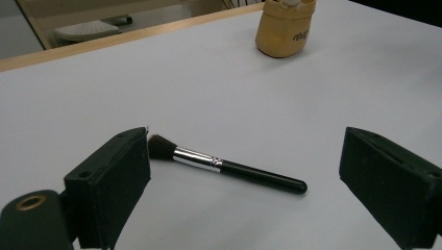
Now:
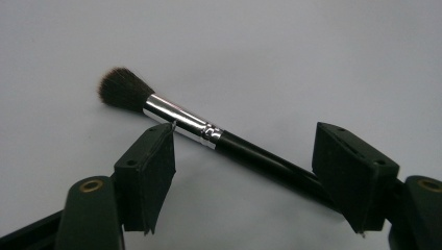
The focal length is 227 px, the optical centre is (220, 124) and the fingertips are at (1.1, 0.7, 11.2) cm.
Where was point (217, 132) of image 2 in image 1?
[219, 161]
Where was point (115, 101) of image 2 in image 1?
[154, 155]
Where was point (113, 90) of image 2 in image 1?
[152, 148]
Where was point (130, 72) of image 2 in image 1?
[161, 136]
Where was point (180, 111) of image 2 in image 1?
[195, 153]
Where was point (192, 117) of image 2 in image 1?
[203, 155]
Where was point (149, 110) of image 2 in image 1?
[177, 156]
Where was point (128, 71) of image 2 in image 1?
[160, 136]
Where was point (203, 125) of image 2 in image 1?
[211, 159]
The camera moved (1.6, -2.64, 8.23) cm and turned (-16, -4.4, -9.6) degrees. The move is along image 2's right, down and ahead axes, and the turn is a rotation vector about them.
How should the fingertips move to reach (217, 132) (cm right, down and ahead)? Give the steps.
Match in image 1: (219, 161)
Lens distortion: small
Without the rotation = (219, 161) rotated by (16, 4.4, 9.6) degrees = (236, 98)
Parallax in y = 98 - 132 = -34 px
Pixels from centre = 98 - 124 = -26 px
Depth = (focal length × move down - pixels from centre × move ahead) / parallax = (227 × (-2.64) - (-26) × 8.23) / (-34) = (-599.28 - (-213.98)) / (-34) = -385.3 / (-34) = 11.3 cm
Right of the camera = (x - centre x) × depth / focal length = (217 - 220) × 11.3 / 227 = -0.1 cm
Down from the camera = (y - centre y) × depth / focal length = (132 - 124) × 11.3 / 227 = 0.4 cm
From the fingertips = (right, down, depth) - fingertips = (-0.1, 0.4, 11.3) - (1.1, 0.7, 11.2) = (-1.2, -0.3, 0.1) cm
If I closed now, would that point be between the fingertips? yes
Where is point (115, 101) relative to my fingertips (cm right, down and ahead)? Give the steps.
Match in image 1: (154, 155)
Lens distortion: small
Without the rotation = (154, 155) rotated by (16, 4.4, 9.6) degrees = (173, 82)
Parallax in x = 173 - 115 = 58 px
Pixels from centre = 173 - 220 = -47 px
Depth = (focal length × move right - pixels from centre × move ahead) / parallax = (227 × 1.6 - (-47) × 8.23) / 58 = (363.2 - (-386.81)) / 58 = 750.01 / 58 = 12.9 cm
Right of the camera = (x - centre x) × depth / focal length = (115 - 220) × 12.9 / 227 = -6.0 cm
Down from the camera = (y - centre y) × depth / focal length = (101 - 124) × 12.9 / 227 = -1.3 cm
From the fingertips = (right, down, depth) - fingertips = (-6.0, -1.3, 12.9) - (1.1, 0.7, 11.2) = (-7.1, -2.0, 1.7) cm
If I closed now, would that point be between the fingertips? no
